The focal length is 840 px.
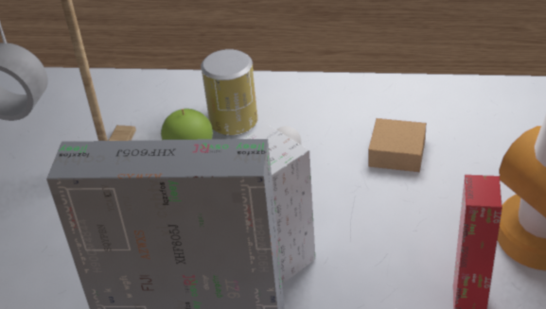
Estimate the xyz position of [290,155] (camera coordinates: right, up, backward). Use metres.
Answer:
(0.019, -0.001, -0.931)

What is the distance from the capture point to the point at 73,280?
1.055 meters

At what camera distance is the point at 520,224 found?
1.024m

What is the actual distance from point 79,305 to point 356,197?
38.4cm

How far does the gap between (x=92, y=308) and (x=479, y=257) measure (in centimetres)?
41.9

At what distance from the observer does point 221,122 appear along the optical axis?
1.234m

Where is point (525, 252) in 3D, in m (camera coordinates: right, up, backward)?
(0.305, -0.119, -0.999)

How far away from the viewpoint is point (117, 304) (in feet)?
2.944

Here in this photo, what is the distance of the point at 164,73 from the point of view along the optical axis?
139.2 cm

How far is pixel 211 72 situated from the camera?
3.903 feet

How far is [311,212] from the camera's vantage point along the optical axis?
3.267 ft

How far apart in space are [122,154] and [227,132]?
45.0cm

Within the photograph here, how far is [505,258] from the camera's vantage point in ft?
3.377

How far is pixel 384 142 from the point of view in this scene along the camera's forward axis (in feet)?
3.824

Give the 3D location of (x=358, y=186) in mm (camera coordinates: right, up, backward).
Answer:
(117, -44, -1148)
